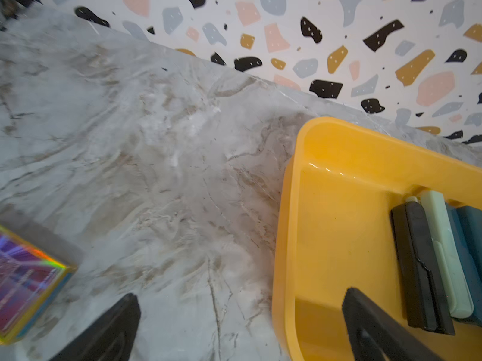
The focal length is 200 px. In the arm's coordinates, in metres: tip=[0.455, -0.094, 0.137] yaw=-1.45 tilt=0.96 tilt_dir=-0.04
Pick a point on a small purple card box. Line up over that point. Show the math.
Small purple card box: at (4, 278)
Spot straight below the gripper: (210, 300)
Error right in the picture ≈ -0.168 m
Error up in the picture ≈ 0.015 m
Picture right, in the arm's axes = (cos(yaw), sin(yaw)) = (cos(-1.45), sin(-1.45)) = (0.121, -0.993)
Picture up, in the arm's axes = (-sin(yaw), cos(yaw)) = (0.993, 0.121)
Move = error right * picture right + error up * picture up = -0.168 * (0.121, -0.993) + 0.015 * (0.993, 0.121) = (-0.005, 0.169) m
New position = tip + move = (0.455, -0.094) + (-0.005, 0.169) = (0.450, 0.075) m
Distance to move = sqrt((-0.005)^2 + 0.169^2) = 0.169 m
Lined up before moving (within 0.02 m)? 0.169 >= 0.02, so no
